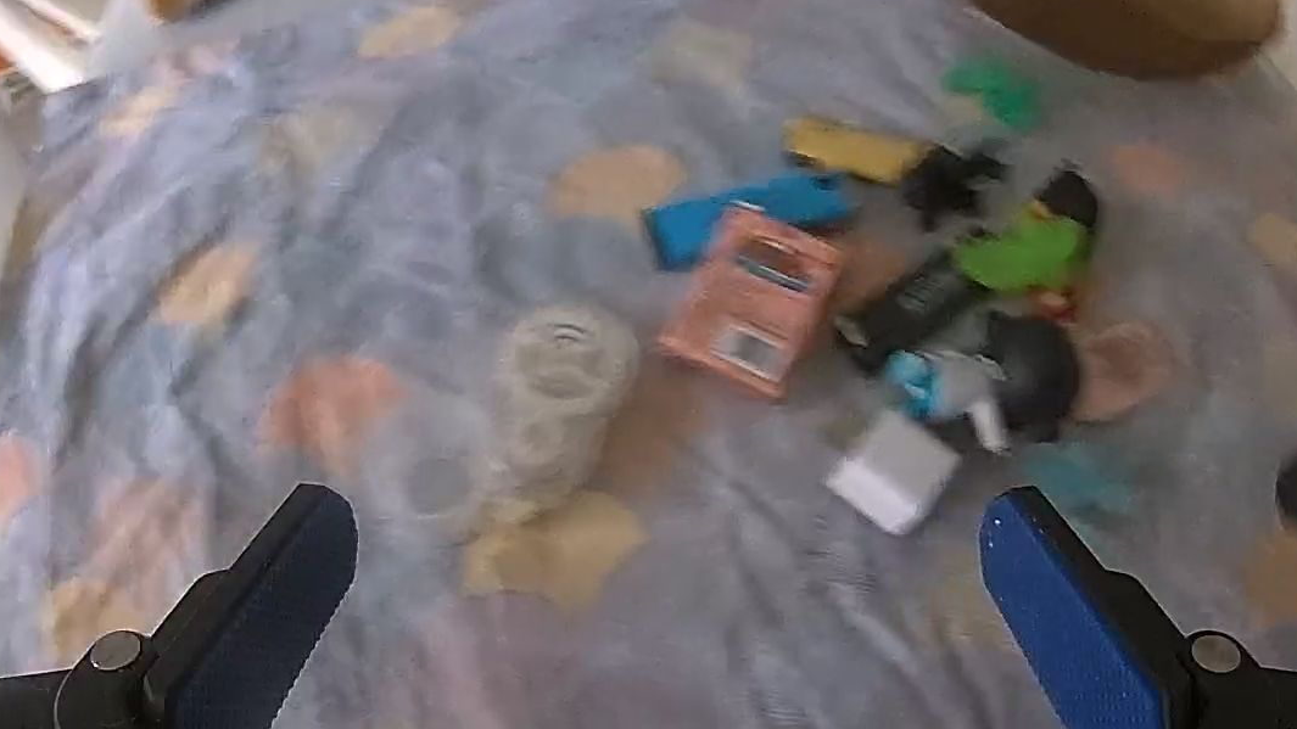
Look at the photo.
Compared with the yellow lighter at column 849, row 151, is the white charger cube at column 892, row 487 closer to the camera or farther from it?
closer
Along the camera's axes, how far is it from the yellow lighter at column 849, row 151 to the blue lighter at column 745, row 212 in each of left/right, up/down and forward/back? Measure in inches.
left: 1.9 inches, down: 1.2 inches, back: 1.8 inches
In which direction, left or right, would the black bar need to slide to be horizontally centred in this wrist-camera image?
left
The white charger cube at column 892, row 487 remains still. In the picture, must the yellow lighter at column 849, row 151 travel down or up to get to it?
down
